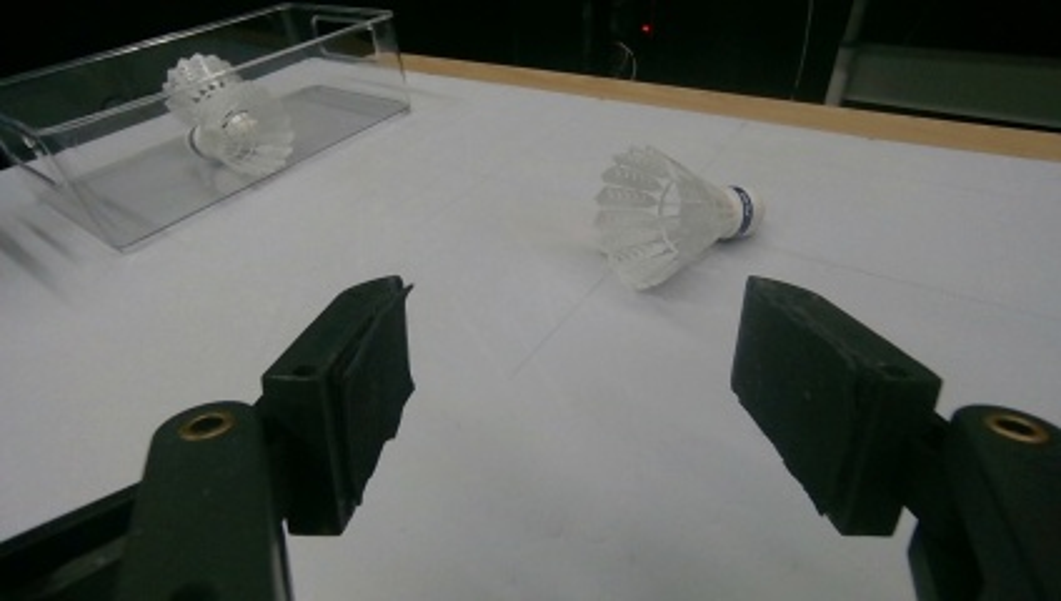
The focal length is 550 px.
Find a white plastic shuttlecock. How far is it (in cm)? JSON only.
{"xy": [669, 214], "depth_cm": 24.9}
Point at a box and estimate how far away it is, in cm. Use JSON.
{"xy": [153, 126], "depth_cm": 31.0}
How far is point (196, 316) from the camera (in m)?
0.270
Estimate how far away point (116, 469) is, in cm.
20.2
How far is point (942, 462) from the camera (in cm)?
6.4
